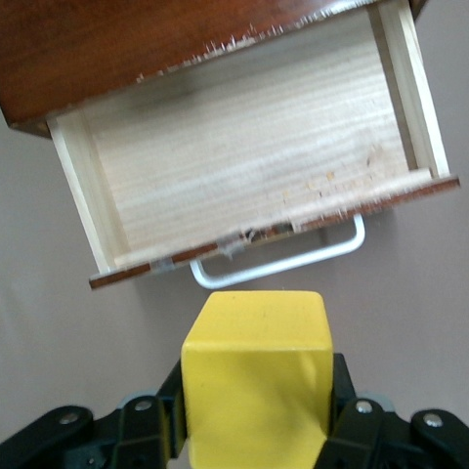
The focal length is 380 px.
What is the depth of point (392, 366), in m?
0.507
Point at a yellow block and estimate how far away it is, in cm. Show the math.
Pixel: (256, 349)
Opposite edges: (183, 380), (331, 380)
Apparent span = 331 - 183 = 148 px
Actual span ≈ 4.8 cm
Depth = focal length × actual span / apparent span = 380 × 4.8 / 148 = 12.3 cm
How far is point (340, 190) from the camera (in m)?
0.374
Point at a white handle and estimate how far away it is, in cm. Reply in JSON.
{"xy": [211, 282], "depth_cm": 35.8}
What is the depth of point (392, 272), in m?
0.499
